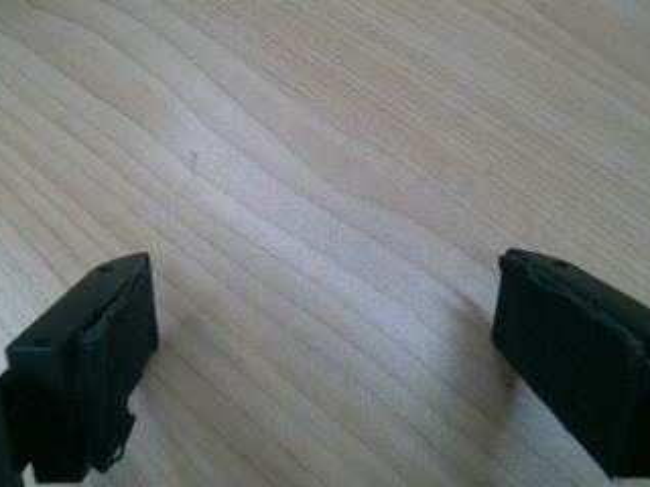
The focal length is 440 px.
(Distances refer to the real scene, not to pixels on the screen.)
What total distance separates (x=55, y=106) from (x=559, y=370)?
0.14 m

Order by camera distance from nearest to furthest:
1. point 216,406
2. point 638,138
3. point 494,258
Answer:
point 216,406 → point 494,258 → point 638,138

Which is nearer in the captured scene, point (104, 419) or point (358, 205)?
point (104, 419)

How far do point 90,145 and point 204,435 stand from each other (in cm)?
8.7

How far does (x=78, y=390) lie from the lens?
0.194 feet

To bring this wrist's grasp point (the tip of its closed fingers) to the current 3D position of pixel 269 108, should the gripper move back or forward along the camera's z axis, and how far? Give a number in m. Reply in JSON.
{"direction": "forward", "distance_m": 0.021}

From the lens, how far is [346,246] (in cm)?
11.5

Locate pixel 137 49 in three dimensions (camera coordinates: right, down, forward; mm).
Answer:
(-62, -64, 141)

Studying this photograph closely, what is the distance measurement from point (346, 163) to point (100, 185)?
2.71 inches

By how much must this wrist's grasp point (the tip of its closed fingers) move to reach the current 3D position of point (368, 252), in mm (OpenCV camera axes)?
(12, -6, 2)

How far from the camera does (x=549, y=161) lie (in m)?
0.13

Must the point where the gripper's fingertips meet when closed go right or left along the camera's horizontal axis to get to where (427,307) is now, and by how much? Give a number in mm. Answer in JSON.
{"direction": "right", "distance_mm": 26}

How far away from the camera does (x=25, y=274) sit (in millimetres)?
103

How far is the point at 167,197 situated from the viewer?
117 millimetres

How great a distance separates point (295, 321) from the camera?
0.10 m

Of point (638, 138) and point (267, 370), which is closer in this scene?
point (267, 370)

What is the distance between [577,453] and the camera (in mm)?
97

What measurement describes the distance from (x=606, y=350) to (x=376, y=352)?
0.05 m

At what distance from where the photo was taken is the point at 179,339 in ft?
0.33

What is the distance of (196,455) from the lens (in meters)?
0.09

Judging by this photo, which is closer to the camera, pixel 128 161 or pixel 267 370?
pixel 267 370

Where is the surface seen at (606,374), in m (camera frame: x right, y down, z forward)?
(0.040, 0.019, 0.066)

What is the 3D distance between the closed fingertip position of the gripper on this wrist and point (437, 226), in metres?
0.03

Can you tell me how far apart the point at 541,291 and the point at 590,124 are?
0.09m

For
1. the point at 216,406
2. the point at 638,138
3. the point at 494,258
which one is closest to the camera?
the point at 216,406

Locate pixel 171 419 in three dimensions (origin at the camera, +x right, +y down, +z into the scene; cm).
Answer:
(-3.3, 3.8, 9.2)
